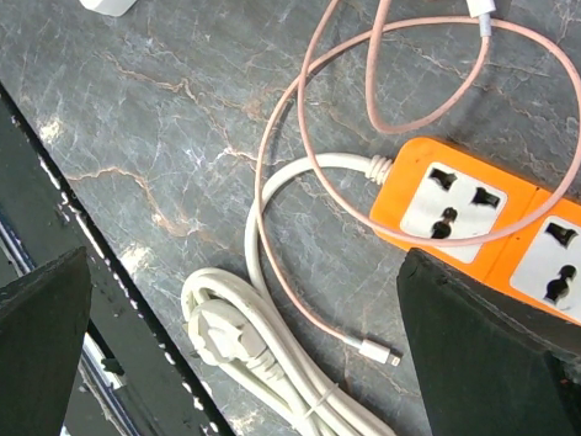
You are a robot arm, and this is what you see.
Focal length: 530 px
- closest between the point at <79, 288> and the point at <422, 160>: point at <79, 288>
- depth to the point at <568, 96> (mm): 236
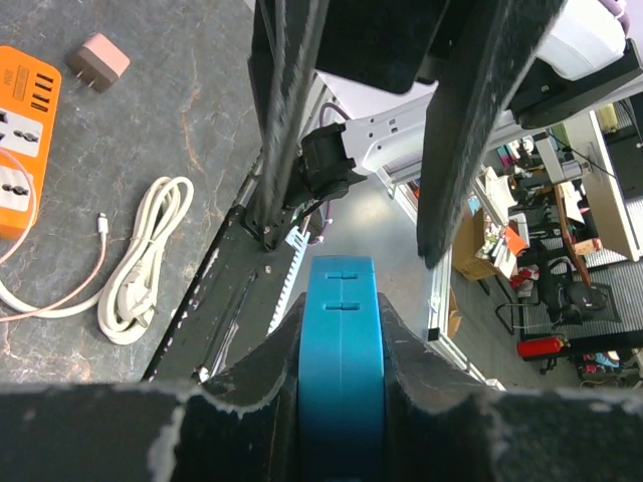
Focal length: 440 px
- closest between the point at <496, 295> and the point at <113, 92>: point at <113, 92>
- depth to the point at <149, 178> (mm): 492
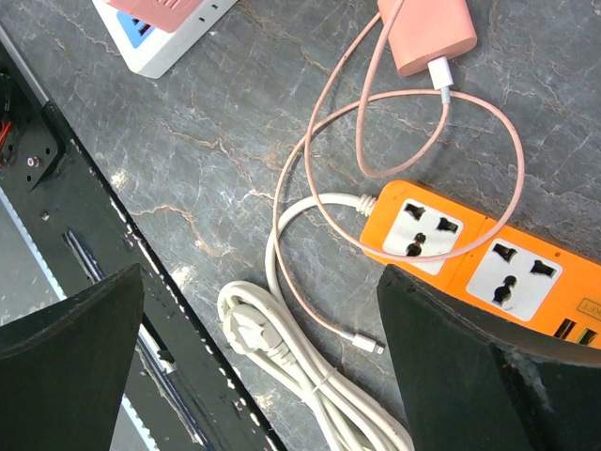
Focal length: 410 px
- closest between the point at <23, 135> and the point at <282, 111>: point at <282, 111>
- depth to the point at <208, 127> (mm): 310
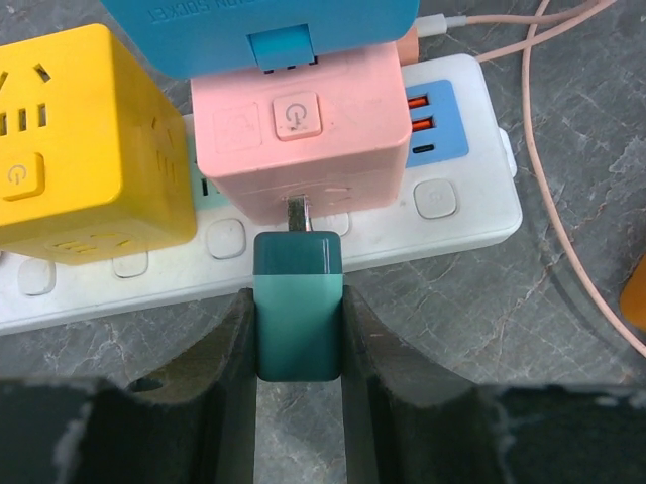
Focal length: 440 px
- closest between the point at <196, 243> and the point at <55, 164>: point at <55, 164>
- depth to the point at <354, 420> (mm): 90
